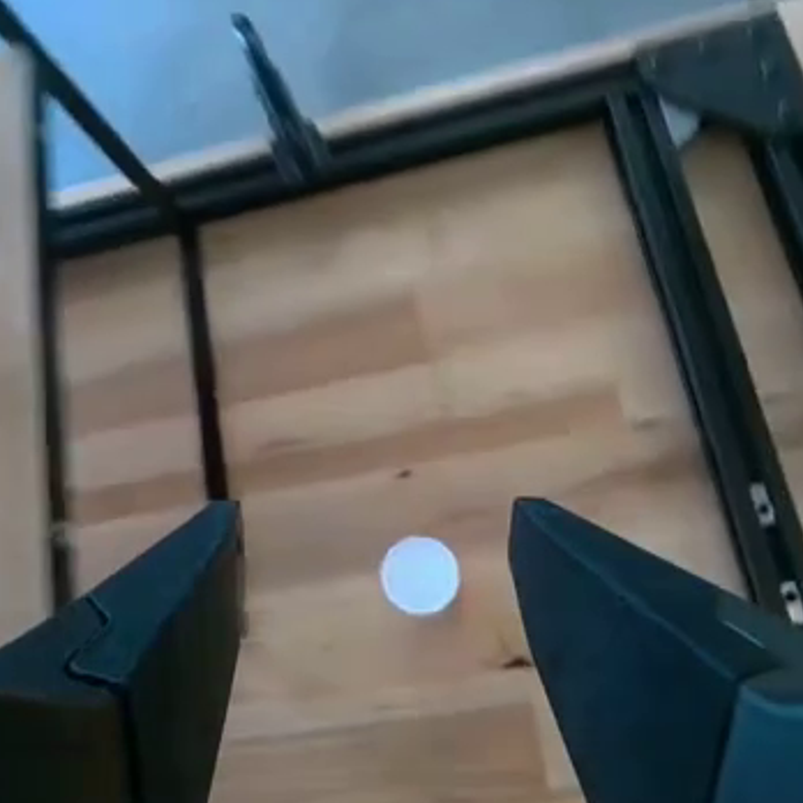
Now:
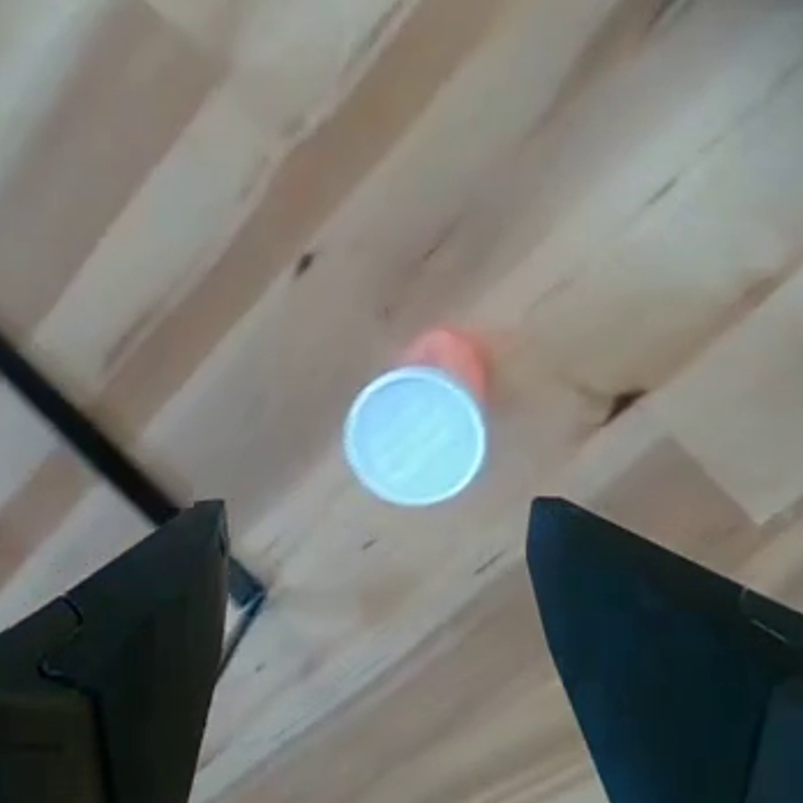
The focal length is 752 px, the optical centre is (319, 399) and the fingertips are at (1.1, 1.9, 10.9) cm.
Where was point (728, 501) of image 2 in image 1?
[541, 761]
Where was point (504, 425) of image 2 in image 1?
[446, 633]
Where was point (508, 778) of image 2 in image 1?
out of view
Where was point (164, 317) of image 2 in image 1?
[310, 448]
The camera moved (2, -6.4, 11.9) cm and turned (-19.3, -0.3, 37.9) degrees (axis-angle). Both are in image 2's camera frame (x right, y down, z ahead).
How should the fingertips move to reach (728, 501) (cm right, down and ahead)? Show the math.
In image 1: (541, 761)
Lens distortion: small
Without the rotation = (541, 761) rotated by (19.3, 0.3, -37.9) degrees = (619, 306)
Parallax in y = 306 − 501 = -195 px
Pixels from centre = 306 − 399 = -93 px
Depth = (focal length × move down − pixels from centre × move ahead) ÷ parallax = (752 × (-6.4) − (-93) × 11.9) ÷ (-195) = (-4812.8 − (-1106.7)) ÷ (-195) = -3706.1 ÷ (-195) = 19.0 cm
Right of the camera = (x − centre x) × depth ÷ focal length = (728 − 319) × 19.0 ÷ 752 = 10.3 cm
Down from the camera = (y − centre y) × depth ÷ focal length = (501 − 399) × 19.0 ÷ 752 = 2.6 cm
Offset = (right, down, depth) − fingertips = (10.3, 2.6, 19.0) − (1.1, 1.9, 10.9) = (9.2, 0.7, 8.1) cm
Would the fingertips close on that exact spot? no
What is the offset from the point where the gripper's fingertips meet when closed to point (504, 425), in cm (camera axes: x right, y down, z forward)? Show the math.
In image 1: (446, 633)
Lens distortion: small
Without the rotation = (446, 633) rotated by (19.3, 0.3, -37.9) degrees = (481, 266)
Parallax in y = 266 − 425 = -159 px
Pixels from centre = 266 − 399 = -133 px
Depth = (focal length × move down − pixels from centre × move ahead) ÷ parallax = (752 × (-6.4) − (-133) × 11.9) ÷ (-159) = (-4812.8 − (-1582.7)) ÷ (-159) = -3230.1 ÷ (-159) = 20.3 cm
Right of the camera = (x − centre x) × depth ÷ focal length = (504 − 319) × 20.3 ÷ 752 = 5.0 cm
Down from the camera = (y − centre y) × depth ÷ focal length = (425 − 399) × 20.3 ÷ 752 = 0.7 cm
Offset = (right, down, depth) − fingertips = (5.0, 0.7, 20.3) − (1.1, 1.9, 10.9) = (3.9, -1.2, 9.4) cm
Would the fingertips close on that exact spot? no
